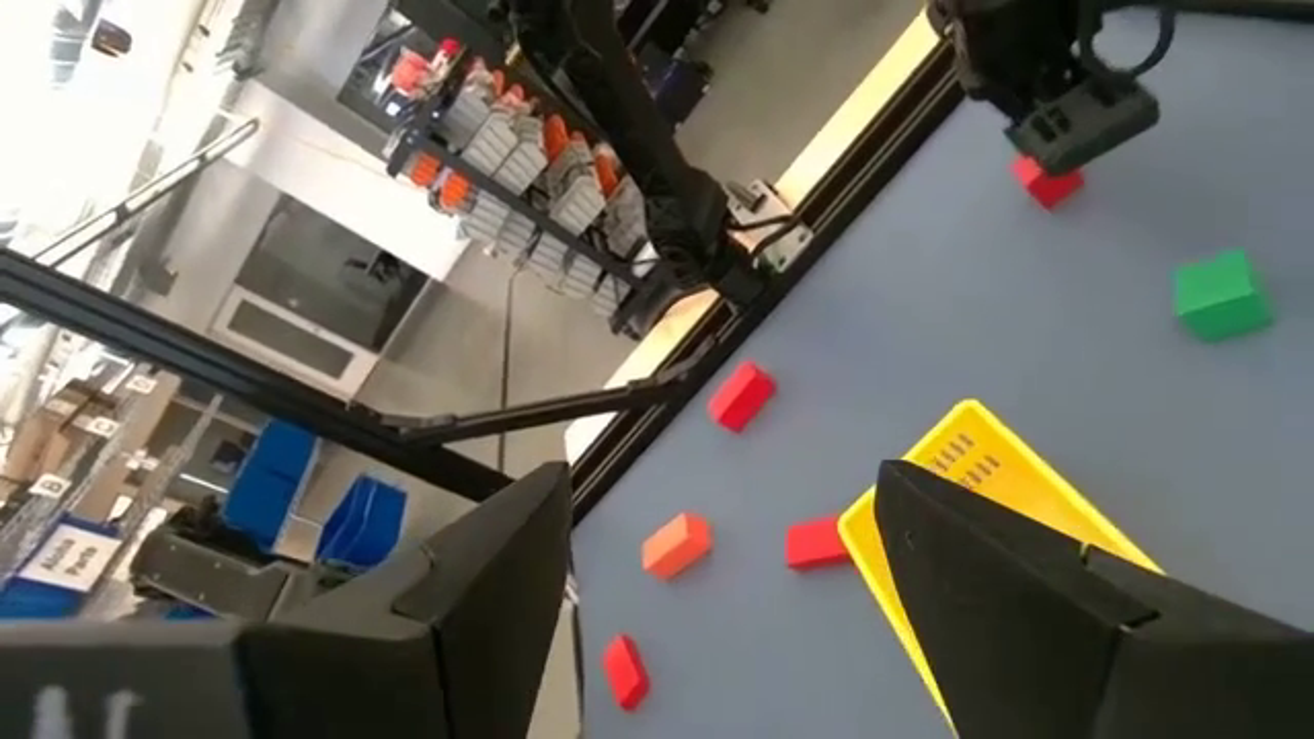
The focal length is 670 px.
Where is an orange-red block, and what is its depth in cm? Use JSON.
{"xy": [678, 545], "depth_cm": 58.0}
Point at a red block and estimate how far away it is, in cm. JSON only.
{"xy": [746, 391], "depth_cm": 61.2}
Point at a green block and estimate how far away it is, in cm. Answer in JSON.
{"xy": [1220, 300], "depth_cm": 32.4}
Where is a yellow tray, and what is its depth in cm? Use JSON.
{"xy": [970, 450], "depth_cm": 39.1}
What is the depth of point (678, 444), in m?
0.707
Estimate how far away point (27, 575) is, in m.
2.410
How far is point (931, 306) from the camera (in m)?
0.516
